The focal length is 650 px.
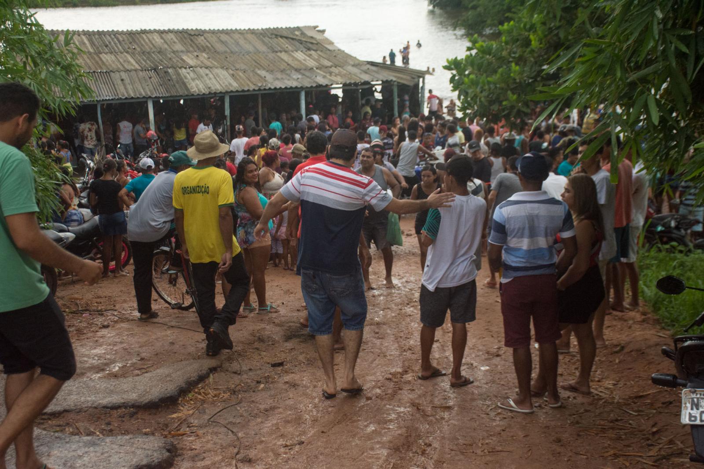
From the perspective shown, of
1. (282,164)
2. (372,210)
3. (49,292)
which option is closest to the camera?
(49,292)

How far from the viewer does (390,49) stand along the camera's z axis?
4297 centimetres

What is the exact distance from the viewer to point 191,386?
16.6 feet

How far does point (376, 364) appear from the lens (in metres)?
5.92

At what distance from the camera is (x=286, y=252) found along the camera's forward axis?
384 inches

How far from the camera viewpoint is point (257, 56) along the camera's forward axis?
23.2 m

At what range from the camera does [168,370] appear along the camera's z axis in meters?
5.26

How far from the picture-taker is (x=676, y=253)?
336 inches

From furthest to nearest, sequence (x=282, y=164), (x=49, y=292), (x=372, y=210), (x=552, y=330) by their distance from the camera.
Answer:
(x=282, y=164) > (x=372, y=210) > (x=552, y=330) > (x=49, y=292)

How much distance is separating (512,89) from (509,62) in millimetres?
508

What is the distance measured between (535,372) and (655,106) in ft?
9.32

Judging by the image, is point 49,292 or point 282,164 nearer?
point 49,292

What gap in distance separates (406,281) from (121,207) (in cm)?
408

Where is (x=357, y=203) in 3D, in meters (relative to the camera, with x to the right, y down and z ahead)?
(0.04, -0.22, 4.68)

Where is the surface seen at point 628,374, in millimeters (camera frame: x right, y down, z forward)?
(2410, 1217, 5703)

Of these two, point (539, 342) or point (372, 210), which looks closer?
point (539, 342)

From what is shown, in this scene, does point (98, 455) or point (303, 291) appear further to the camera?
point (303, 291)

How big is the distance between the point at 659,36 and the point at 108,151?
1884 cm

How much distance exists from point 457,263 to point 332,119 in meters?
20.3

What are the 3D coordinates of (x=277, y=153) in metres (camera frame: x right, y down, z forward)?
(-1.05, -1.13, 9.19)

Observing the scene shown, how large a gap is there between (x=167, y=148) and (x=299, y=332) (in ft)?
53.0

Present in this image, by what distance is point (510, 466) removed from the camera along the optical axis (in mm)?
3977

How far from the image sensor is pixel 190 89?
20016 millimetres
